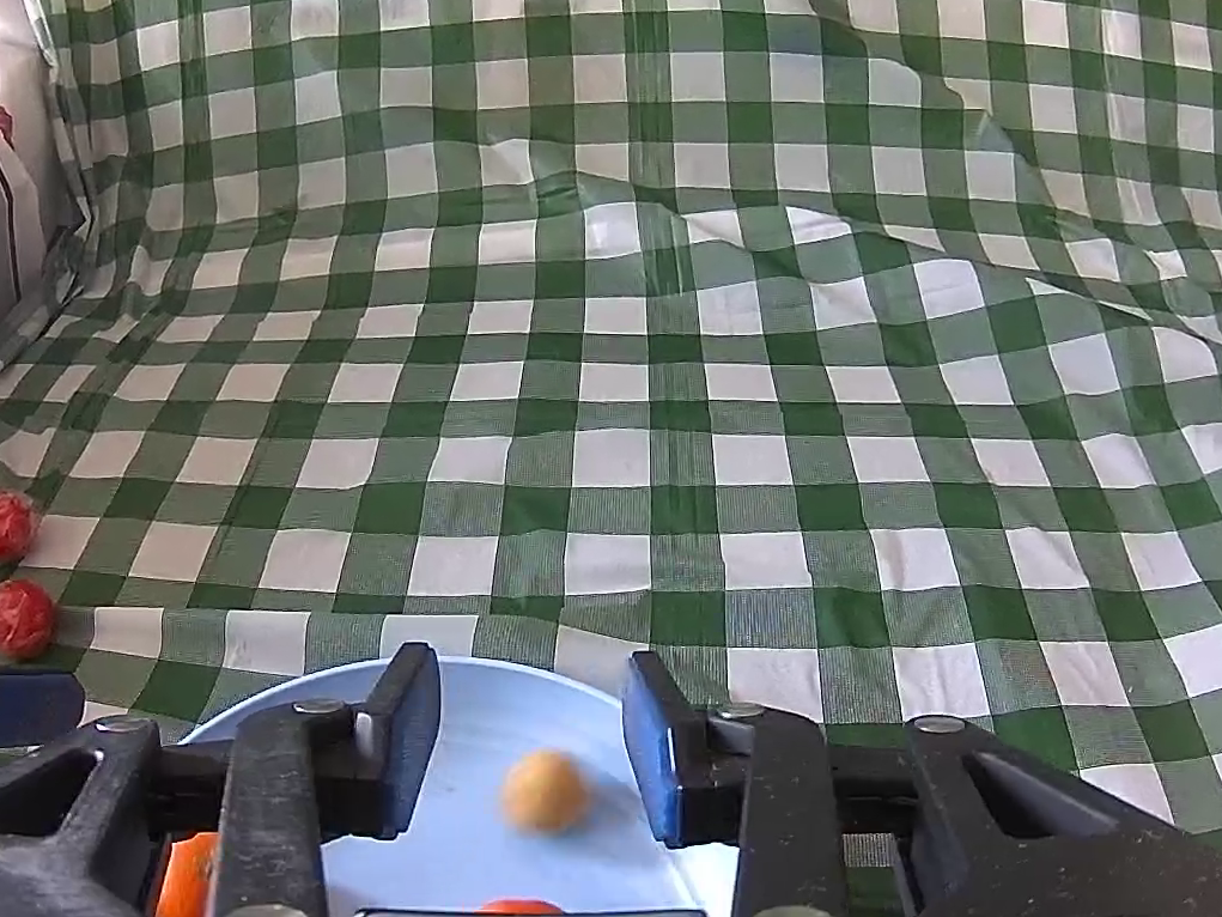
I'm about to grab the small tan-yellow round fruit @ 543,793. How wide is it?
Around 1.0 inches.

What depth does the camera see the plate at?
Around 10.0 inches.

Distance of the plate @ 457,857 relative to the small tan-yellow round fruit @ 543,793?
Around 1.4 inches.

